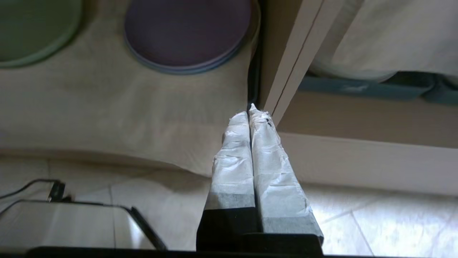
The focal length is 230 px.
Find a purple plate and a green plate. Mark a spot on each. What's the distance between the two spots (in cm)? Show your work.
Purple plate: at (186, 30), depth: about 33.8 cm
Green plate: at (32, 32), depth: about 35.1 cm
Offset in the image plane: about 24.4 cm
Depth offset = 35.1 - 33.8 = 1.3 cm
Distance = sqrt(offset in the image plane^2 + depth offset^2) = sqrt(24.4^2 + 1.3^2) = 24.4 cm
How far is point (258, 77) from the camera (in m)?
0.343
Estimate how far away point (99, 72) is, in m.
0.330
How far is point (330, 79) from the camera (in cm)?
36.1
